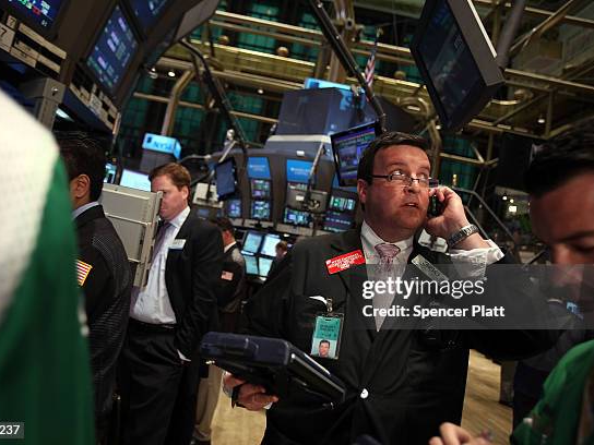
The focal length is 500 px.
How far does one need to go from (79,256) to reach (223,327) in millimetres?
3867

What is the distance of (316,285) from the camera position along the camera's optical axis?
1.80 metres

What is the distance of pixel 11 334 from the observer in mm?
326

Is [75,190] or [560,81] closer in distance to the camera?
[75,190]

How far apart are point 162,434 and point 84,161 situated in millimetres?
2026

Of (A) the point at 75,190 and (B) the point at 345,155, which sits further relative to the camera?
(B) the point at 345,155

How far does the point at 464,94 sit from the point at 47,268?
3.11 meters

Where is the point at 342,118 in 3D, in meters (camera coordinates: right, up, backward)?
(1.06, 2.43, -11.60)

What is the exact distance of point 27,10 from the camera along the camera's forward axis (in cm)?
255

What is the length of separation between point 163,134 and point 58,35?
13.4 meters

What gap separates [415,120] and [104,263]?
45.9 ft

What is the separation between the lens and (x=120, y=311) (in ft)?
6.62

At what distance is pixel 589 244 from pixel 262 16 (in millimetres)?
19900

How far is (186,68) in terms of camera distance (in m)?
14.7

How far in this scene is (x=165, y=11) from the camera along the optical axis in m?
4.23

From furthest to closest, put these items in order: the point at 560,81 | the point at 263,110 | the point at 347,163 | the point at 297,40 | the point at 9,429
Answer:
the point at 263,110 > the point at 297,40 > the point at 560,81 > the point at 347,163 > the point at 9,429

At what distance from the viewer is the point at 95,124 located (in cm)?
378

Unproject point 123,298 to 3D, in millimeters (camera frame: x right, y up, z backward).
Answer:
(-714, -313, -2038)

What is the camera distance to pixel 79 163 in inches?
79.7

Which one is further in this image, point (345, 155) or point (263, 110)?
point (263, 110)

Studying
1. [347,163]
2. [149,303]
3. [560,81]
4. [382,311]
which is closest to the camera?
[382,311]

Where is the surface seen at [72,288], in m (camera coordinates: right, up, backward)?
(-0.17, -0.05, -0.38)

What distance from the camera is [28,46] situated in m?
2.61
